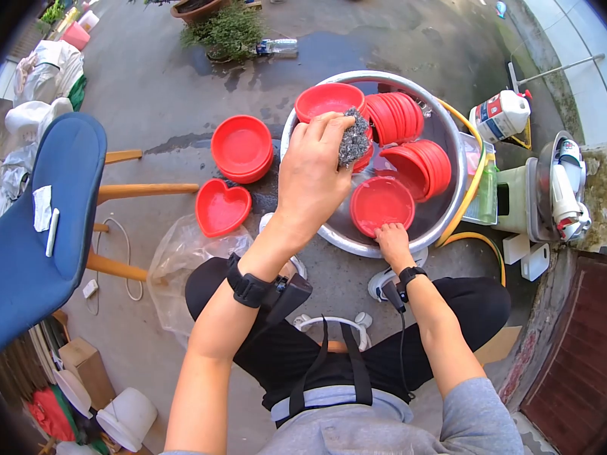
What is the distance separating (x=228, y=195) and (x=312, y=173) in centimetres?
53.6

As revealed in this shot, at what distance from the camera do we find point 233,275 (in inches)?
10.07

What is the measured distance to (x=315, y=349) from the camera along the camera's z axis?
444 mm

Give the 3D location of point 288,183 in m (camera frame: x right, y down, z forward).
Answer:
(-0.016, -0.046, 0.244)

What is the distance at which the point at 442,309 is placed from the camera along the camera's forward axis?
311 mm

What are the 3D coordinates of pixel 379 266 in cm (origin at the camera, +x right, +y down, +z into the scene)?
(25.6, 13.2, 75.6)

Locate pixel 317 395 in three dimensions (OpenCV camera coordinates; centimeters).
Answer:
(2.2, 31.3, 35.3)

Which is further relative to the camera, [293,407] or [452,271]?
[452,271]

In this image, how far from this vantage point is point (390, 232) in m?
0.536

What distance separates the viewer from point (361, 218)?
61.9 centimetres

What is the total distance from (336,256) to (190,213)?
0.523m

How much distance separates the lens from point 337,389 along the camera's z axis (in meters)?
0.356

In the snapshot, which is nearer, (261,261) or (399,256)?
(261,261)

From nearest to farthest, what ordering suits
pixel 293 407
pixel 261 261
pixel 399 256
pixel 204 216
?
pixel 261 261 < pixel 293 407 < pixel 399 256 < pixel 204 216

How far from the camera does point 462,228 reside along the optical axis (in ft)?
2.366

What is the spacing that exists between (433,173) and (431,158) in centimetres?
4.5

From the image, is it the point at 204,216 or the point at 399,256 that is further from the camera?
the point at 204,216

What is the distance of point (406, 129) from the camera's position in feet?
1.857

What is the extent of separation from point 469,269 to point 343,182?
80.0 cm

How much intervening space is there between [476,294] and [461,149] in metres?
0.470

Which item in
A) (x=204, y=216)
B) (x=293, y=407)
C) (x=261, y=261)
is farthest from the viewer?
(x=204, y=216)

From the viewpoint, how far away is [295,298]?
26.8 centimetres

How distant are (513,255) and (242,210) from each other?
41.59 inches
